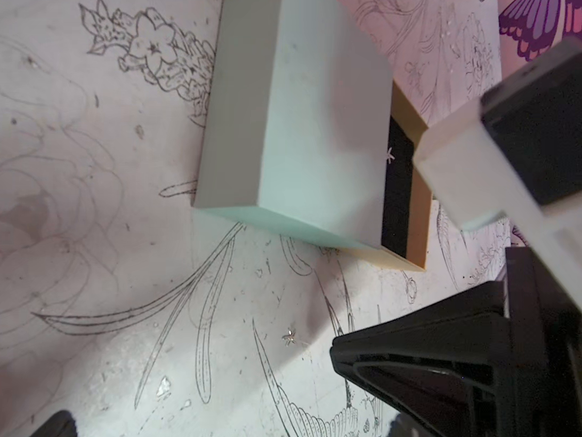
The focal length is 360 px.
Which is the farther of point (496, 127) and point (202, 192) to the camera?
point (202, 192)

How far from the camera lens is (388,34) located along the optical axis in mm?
288

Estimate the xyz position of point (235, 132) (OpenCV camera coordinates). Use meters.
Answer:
(-0.022, -0.030, 0.135)

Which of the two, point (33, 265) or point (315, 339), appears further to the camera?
point (315, 339)

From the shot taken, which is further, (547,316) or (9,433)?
(547,316)

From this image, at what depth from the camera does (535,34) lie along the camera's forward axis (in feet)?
1.91

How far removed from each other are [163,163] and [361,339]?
121 millimetres

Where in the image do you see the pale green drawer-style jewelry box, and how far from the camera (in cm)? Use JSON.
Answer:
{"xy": [293, 109], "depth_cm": 13.7}

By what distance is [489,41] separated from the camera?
21.04 inches

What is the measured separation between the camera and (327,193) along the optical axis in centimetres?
15.2

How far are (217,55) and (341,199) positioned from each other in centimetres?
7.9

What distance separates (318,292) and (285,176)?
0.10m

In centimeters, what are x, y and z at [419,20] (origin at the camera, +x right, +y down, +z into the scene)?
(10.7, -16.0, 33.9)

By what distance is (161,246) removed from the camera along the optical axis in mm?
130

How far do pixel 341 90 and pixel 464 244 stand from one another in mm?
327

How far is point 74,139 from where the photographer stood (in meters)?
0.11

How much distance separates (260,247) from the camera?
17.4cm

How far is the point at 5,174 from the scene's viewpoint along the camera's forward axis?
9.1 centimetres
